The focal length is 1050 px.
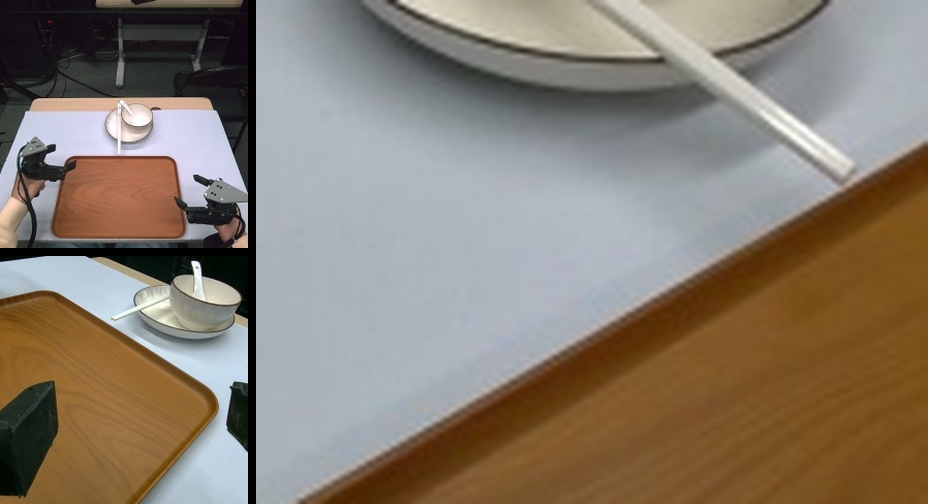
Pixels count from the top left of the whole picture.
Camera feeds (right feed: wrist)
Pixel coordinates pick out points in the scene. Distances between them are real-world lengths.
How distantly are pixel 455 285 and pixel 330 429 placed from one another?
52mm

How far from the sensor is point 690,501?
0.225 meters

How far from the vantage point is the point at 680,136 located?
31.9cm

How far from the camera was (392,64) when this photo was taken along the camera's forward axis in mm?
326

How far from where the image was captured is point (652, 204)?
0.974 feet

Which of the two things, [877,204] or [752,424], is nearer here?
[752,424]

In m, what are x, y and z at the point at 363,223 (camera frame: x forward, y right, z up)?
(0.277, -0.061, 0.007)

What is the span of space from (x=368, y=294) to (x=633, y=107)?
0.111m

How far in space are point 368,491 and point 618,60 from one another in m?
0.141

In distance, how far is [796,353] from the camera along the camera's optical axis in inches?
10.22

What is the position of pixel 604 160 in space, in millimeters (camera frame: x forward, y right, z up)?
(307, 3, 26)

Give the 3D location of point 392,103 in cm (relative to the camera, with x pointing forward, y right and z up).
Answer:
(31.3, -6.0, 4.4)

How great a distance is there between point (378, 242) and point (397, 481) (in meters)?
0.078

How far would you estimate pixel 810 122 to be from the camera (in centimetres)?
33.3

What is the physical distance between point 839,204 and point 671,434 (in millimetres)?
87

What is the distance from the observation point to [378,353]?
0.247 meters

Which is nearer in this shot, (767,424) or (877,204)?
(767,424)

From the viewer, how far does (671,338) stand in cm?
25.5

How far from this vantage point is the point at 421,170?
11.56 inches
